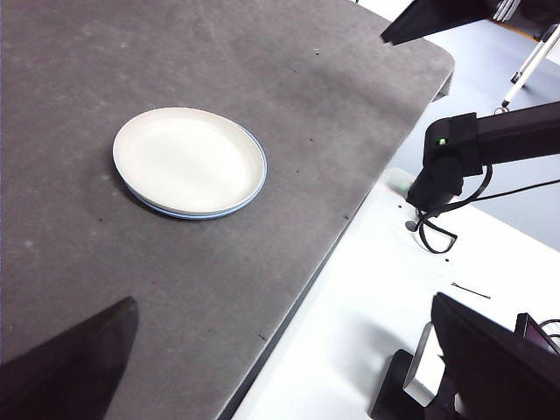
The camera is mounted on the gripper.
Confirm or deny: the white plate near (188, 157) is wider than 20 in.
no
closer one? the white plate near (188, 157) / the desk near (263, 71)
the white plate
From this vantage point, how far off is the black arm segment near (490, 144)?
50.5 cm
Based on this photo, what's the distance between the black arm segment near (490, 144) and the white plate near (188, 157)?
40.5 cm
